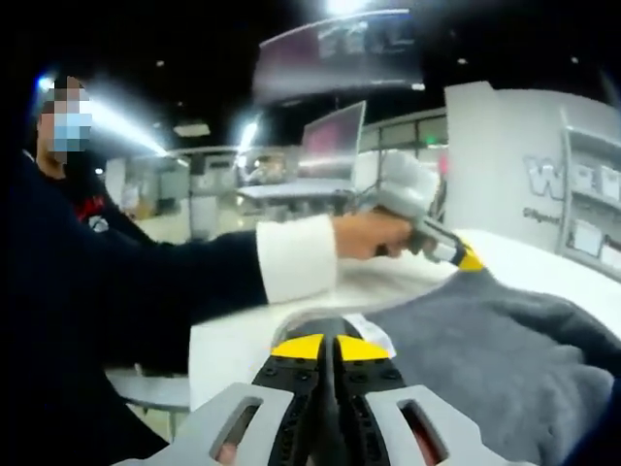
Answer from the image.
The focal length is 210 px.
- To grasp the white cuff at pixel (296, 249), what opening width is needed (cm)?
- In reality, the white cuff at pixel (296, 249) is 8.3 cm wide.
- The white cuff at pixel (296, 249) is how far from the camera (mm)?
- From where the picture was taken, the white cuff at pixel (296, 249) is about 217 mm away.
